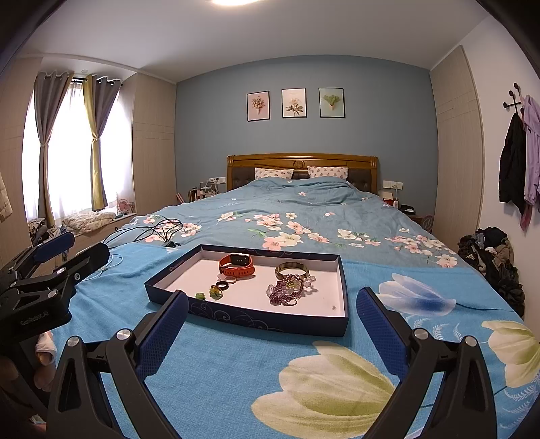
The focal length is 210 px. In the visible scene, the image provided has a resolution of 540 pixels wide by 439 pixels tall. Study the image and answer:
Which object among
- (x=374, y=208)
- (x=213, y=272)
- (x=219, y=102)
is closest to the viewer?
(x=213, y=272)

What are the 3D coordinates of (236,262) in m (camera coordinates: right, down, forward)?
(-0.070, 0.057, 0.411)

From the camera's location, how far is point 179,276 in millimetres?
364

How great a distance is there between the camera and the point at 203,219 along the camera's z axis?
113.9 centimetres

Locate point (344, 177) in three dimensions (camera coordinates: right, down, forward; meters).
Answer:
(0.763, -0.583, 2.013)

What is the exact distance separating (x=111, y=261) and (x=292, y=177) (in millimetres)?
2058

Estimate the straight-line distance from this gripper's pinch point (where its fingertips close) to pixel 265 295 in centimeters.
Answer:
19.4

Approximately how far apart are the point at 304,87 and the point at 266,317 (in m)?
2.598

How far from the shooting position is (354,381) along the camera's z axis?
0.155 metres

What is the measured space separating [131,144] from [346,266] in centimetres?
268.4

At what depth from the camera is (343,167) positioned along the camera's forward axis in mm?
2057

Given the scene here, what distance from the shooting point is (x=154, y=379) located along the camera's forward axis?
0.496 feet

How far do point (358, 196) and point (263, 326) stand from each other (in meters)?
1.784

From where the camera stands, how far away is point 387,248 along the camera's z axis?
2.258 feet

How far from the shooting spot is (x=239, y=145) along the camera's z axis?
8.051 feet

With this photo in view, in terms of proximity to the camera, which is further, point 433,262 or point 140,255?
point 433,262

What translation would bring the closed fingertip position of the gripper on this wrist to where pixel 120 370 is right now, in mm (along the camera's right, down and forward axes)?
(-50, 7, -87)

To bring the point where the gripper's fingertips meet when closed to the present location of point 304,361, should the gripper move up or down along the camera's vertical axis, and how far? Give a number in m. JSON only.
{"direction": "down", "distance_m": 0.100}

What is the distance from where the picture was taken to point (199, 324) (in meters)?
0.246

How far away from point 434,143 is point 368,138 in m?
0.913

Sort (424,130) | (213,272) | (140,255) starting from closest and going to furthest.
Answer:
(213,272) → (140,255) → (424,130)

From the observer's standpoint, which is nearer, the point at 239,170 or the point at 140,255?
the point at 140,255

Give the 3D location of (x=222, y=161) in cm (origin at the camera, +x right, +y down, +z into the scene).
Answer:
(-63.7, -95.6, 258.2)

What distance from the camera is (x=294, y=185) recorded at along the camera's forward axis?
2.030m

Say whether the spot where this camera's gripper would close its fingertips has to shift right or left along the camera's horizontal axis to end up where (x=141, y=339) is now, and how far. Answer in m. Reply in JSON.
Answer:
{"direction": "left", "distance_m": 0.053}

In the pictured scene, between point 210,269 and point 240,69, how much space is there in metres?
2.851
